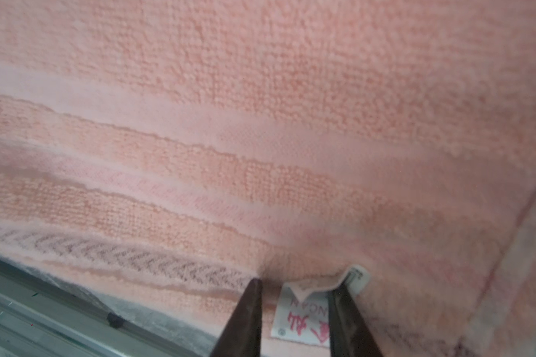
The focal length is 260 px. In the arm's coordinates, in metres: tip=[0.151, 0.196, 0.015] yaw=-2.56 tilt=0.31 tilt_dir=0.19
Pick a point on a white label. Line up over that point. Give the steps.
White label: pixel (303, 313)
Going straight down, the gripper lands at: (293, 292)
Error right in the image ~ 0.004 m
Error up in the image ~ -0.004 m
Image right, in the arm's axes = (cos(yaw), sin(yaw)) = (cos(-2.56), sin(-2.56)) = (-0.836, -0.549)
Image up, in the arm's axes = (-sin(yaw), cos(yaw)) = (0.549, -0.836)
Move = error right * image right + error up * image up = 0.004 * (-0.836, -0.549) + (-0.004) * (0.549, -0.836) = (-0.006, 0.001) m
Target = tip + move = (0.151, 0.196) + (-0.006, 0.001) = (0.145, 0.197) m
Length of the move = sqrt((-0.006)**2 + 0.001**2) = 0.006 m
Lined up before the move (within 0.02 m)? 0.006 < 0.02, so yes
